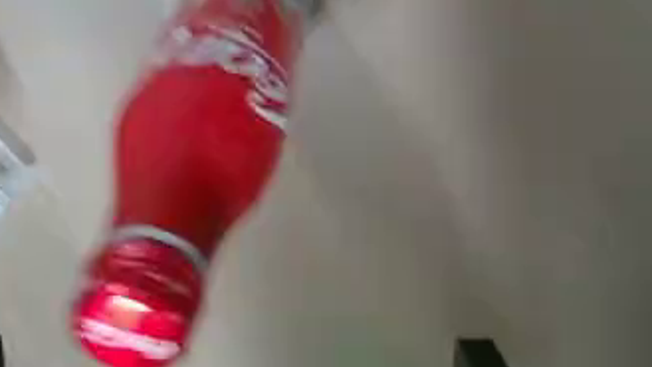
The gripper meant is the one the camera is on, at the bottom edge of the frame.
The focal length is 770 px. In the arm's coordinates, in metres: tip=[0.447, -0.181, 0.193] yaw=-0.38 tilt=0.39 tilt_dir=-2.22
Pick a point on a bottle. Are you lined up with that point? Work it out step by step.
Bottle: pixel (207, 108)
Where the gripper would land: (280, 140)
Error right in the image ≈ -0.019 m
Error up in the image ≈ 0.015 m
Image right, in the arm's axes = (cos(yaw), sin(yaw)) = (cos(-0.38), sin(-0.38)) = (0.929, -0.371)
Image up, in the arm's axes = (-sin(yaw), cos(yaw)) = (0.371, 0.929)
Move = error right × image right + error up × image up = -0.019 × (0.929, -0.371) + 0.015 × (0.371, 0.929) = (-0.012, 0.021) m
Target = tip + move = (0.447, -0.181) + (-0.012, 0.021) = (0.435, -0.160) m
Distance to move = √((-0.012)² + 0.021²) = 0.024 m
Lined up (within 0.02 m)? 0.024 ≥ 0.02, so no
